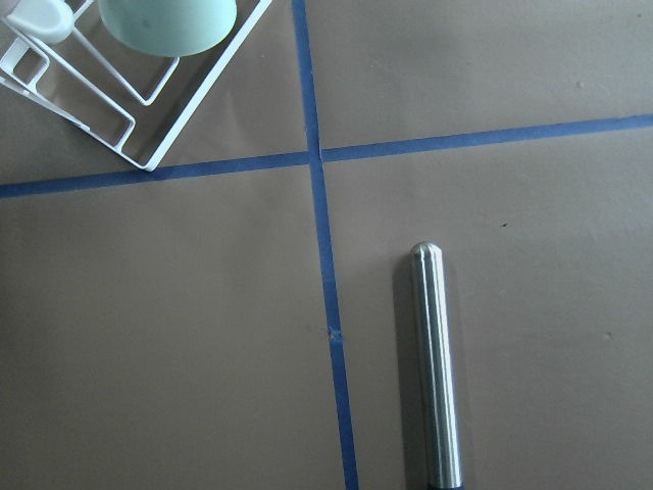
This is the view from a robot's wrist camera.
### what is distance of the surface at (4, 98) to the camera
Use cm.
I'd estimate 34.9 centimeters.

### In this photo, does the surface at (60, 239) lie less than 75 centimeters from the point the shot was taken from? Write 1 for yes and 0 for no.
1

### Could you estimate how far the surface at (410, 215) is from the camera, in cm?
That's 35.5 centimeters.

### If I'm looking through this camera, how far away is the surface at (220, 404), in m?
The depth is 0.350 meters.

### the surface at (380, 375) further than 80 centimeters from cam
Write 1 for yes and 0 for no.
0

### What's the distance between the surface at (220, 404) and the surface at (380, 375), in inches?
Roughly 4.7 inches.

